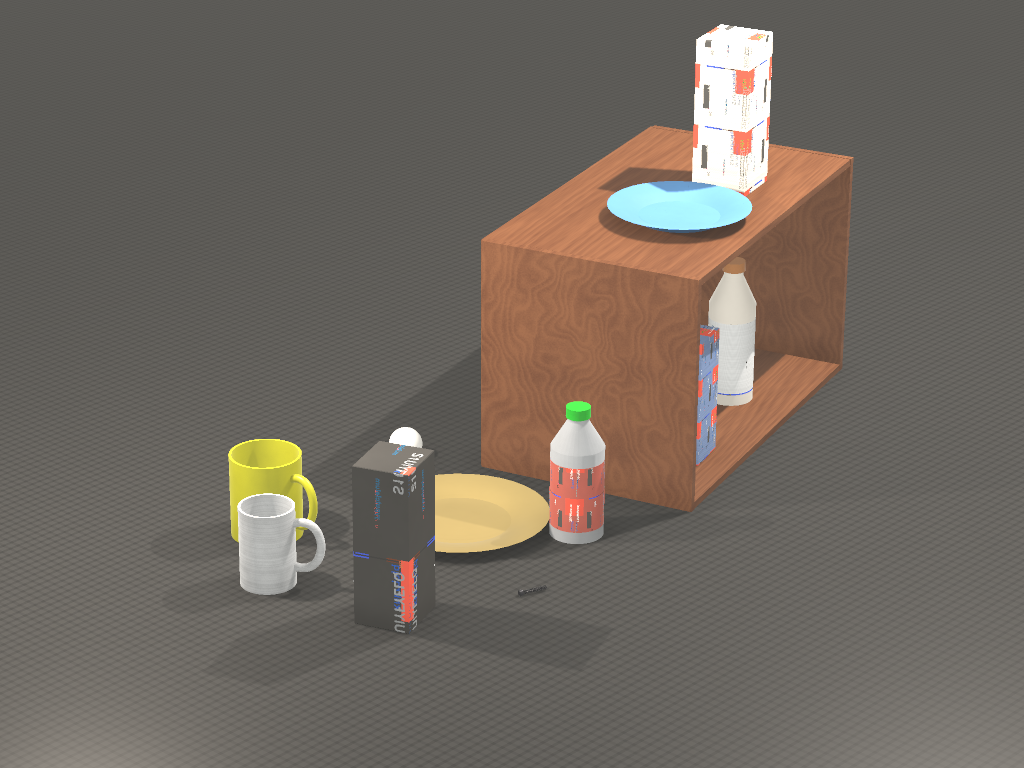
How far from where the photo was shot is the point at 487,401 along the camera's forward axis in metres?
3.763

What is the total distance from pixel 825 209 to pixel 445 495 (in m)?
0.702

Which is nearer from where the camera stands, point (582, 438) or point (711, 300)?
point (582, 438)

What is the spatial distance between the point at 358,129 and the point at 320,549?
1.714 m

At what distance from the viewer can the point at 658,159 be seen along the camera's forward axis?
3.974m

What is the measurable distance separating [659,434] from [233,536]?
1.755 feet

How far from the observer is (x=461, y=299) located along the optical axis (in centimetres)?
433.7

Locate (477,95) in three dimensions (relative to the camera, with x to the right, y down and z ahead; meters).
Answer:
(-0.061, -0.506, 5.238)

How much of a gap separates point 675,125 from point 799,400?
1206 millimetres

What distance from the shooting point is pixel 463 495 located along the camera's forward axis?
12.171ft

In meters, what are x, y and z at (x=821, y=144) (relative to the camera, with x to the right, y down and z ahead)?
(0.519, -0.401, 5.000)

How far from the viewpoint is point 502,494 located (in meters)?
3.702

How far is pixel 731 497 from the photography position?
3722mm

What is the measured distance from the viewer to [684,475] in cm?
366.8

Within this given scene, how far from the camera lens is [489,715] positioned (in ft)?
10.538

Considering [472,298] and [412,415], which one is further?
[472,298]

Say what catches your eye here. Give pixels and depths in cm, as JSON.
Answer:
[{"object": "bottle", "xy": [577, 479], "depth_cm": 356.4}]

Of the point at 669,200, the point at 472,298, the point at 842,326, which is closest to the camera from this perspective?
the point at 669,200
